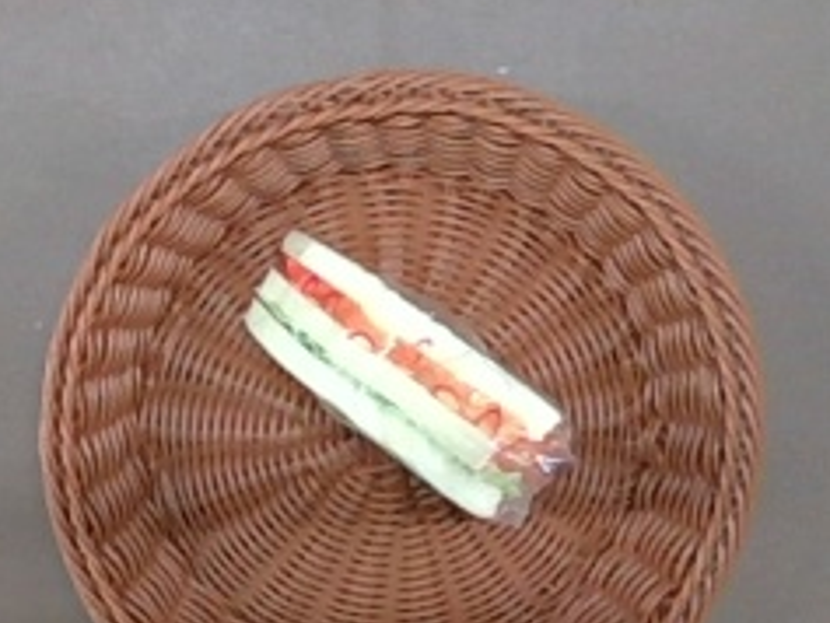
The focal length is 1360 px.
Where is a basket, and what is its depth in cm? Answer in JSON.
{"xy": [281, 582], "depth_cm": 61.0}
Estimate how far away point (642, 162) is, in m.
0.527
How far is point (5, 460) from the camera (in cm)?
61.7
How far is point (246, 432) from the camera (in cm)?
60.0
